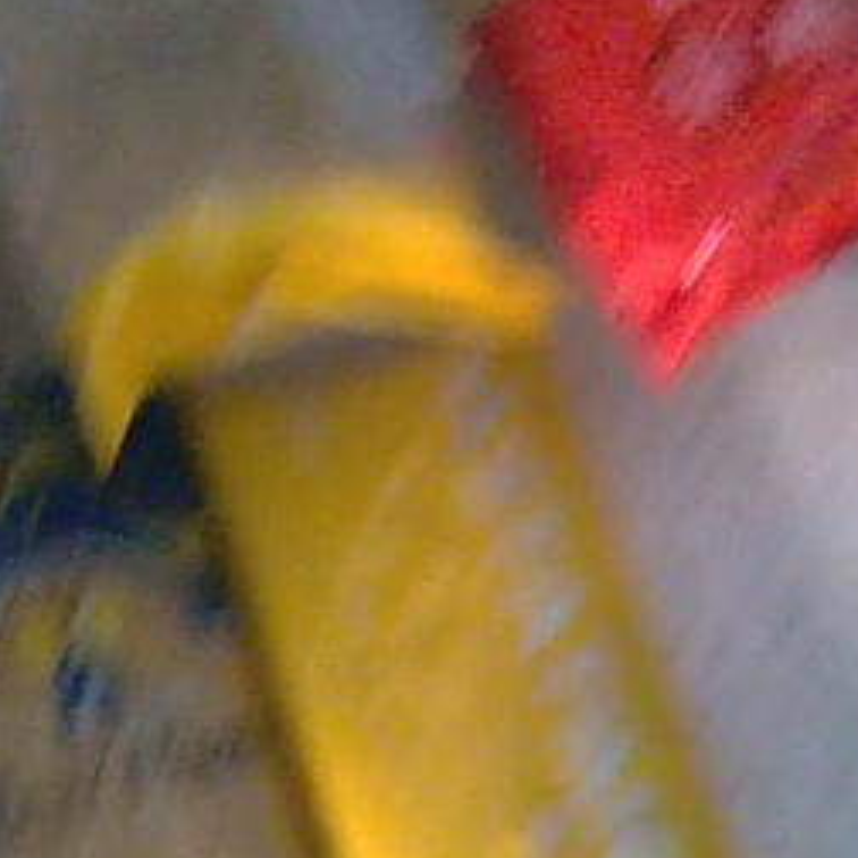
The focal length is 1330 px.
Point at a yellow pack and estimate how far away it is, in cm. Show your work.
Pixel: (474, 703)
Endpoints: (296, 742), (635, 629)
Apparent size = sqrt((635 - 296)**2 + (742 - 629)**2) = 357 px
Physical size ~ 7.5 cm
Distance from the camera = focal length * physical size / apparent size = 1330 * 7.5 / 357 = 27.9 cm
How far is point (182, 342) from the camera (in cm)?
20.8
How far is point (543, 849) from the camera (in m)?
0.256
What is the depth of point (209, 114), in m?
0.206
